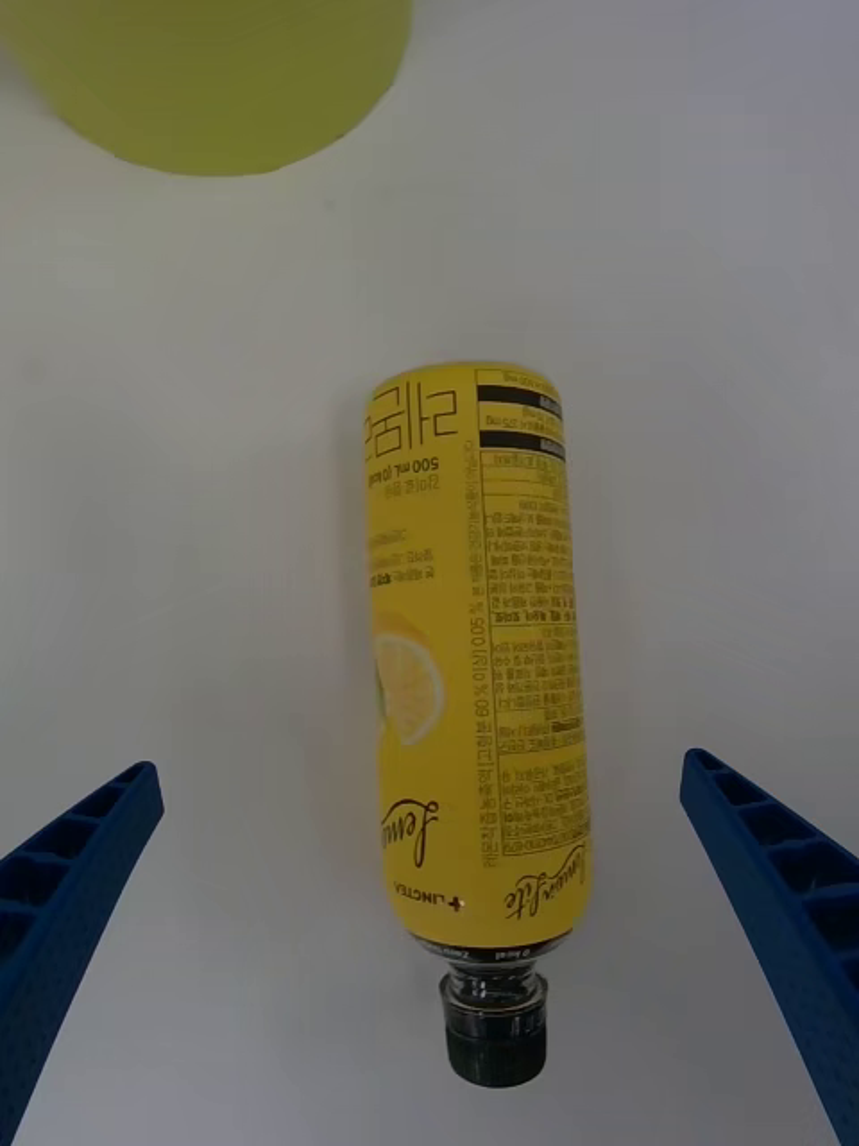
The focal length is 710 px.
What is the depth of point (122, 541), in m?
0.249
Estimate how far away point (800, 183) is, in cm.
28.0
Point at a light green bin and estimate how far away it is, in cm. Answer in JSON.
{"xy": [215, 81], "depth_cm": 22.3}
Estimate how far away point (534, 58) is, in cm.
28.6
